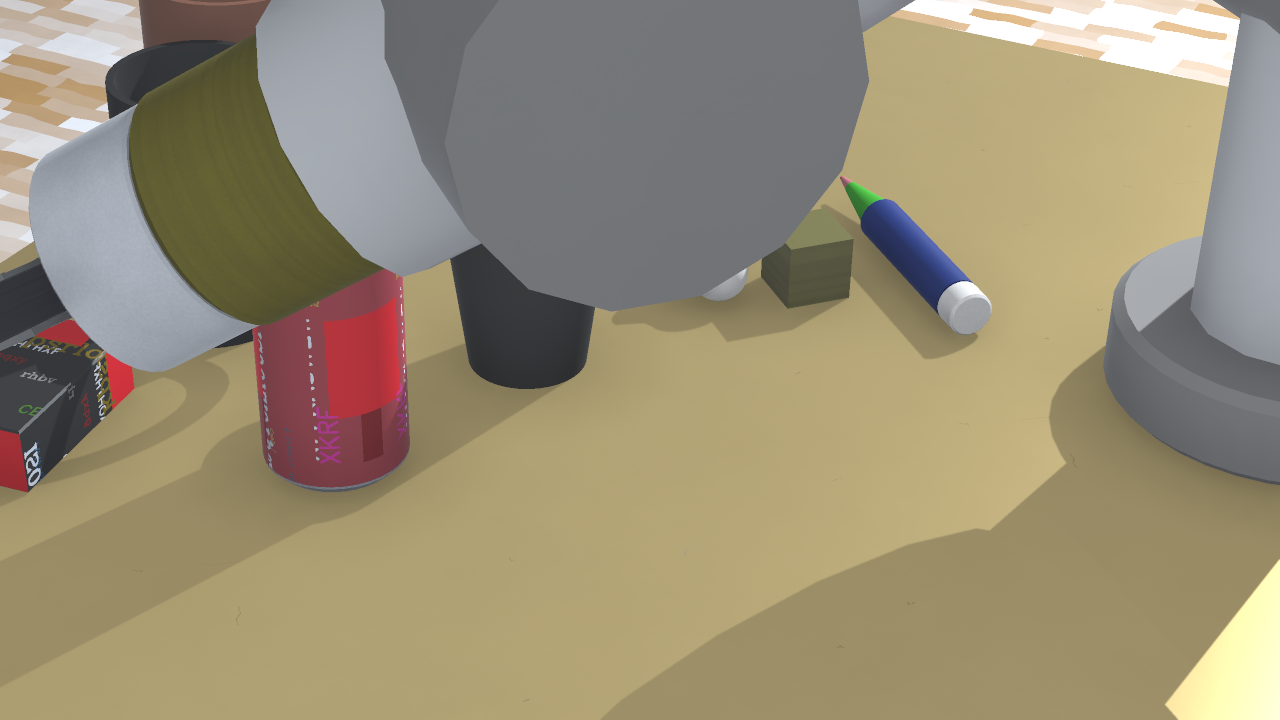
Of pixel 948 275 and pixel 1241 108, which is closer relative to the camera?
pixel 1241 108

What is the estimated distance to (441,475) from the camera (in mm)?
812

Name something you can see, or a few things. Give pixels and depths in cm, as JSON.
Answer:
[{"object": "marker", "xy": [920, 261], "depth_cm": 91.8}]

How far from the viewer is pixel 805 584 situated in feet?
2.501

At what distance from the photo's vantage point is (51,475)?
2.651 feet

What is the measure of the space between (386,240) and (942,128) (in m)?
0.544

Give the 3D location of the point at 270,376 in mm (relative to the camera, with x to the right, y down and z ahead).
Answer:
(-128, 6, 781)

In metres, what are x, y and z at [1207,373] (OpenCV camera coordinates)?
(0.205, 0.005, 0.815)

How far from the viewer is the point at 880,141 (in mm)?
1046

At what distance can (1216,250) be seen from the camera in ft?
2.707

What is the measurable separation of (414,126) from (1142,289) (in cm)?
41.3

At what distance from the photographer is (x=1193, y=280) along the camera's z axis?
2.860ft

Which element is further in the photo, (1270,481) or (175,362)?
(1270,481)

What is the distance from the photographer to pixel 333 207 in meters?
0.554

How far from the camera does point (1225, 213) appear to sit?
0.815 m

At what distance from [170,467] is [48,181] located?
239 mm

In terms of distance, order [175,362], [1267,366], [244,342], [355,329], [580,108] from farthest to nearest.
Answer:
[244,342] > [1267,366] > [355,329] > [175,362] > [580,108]

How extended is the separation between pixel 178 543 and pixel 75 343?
104 mm
